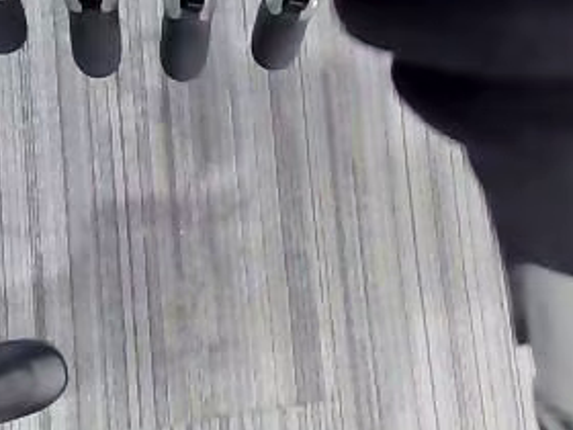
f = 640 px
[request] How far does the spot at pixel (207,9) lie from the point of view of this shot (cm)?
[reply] Maybe 16.9 centimeters.
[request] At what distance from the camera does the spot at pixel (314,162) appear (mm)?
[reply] I'd estimate 665 millimeters.
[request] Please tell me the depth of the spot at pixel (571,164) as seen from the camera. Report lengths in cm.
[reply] It's about 7.3 centimeters away.
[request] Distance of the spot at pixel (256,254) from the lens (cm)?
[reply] 63.7 centimeters from the camera.
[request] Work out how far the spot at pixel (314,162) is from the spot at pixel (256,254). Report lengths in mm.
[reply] About 112 millimeters.
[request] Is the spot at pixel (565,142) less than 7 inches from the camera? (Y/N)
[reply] Y
